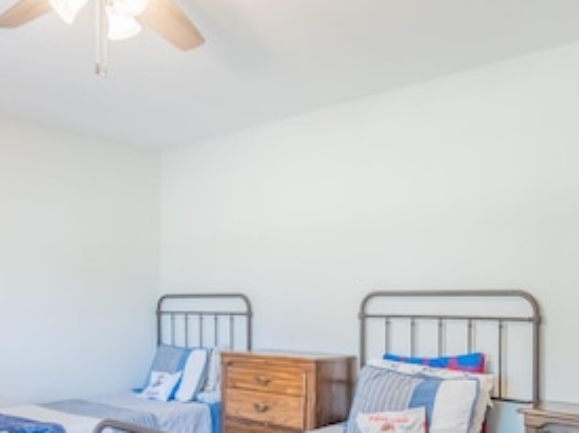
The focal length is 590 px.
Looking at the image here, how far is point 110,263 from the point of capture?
4.70m

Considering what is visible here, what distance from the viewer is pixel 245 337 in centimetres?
446

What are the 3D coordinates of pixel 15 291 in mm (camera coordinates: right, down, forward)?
(-1963, 536, 4054)

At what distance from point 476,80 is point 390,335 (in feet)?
5.07

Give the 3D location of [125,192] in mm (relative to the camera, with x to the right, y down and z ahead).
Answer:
(-1375, -183, 4906)

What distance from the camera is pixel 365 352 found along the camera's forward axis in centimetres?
379

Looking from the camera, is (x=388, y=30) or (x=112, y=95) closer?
(x=388, y=30)

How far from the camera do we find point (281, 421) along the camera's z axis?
3.50 metres

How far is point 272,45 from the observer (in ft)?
10.5

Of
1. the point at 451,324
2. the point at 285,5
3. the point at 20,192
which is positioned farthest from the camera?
the point at 20,192

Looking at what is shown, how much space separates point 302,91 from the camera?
153 inches

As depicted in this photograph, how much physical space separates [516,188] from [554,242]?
361 mm

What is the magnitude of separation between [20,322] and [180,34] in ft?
8.64

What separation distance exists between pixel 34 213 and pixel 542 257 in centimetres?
334

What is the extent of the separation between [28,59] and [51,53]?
17cm

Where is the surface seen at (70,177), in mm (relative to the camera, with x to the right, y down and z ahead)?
(-1691, -284, 4517)

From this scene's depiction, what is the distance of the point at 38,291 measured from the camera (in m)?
4.19

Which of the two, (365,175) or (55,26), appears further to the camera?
(365,175)

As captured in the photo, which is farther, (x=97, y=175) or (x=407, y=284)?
(x=97, y=175)

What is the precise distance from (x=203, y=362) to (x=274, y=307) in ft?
2.16

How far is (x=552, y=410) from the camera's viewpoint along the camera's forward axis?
9.16 ft

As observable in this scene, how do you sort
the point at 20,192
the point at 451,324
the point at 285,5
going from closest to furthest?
the point at 285,5
the point at 451,324
the point at 20,192

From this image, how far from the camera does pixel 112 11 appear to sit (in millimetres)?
2152
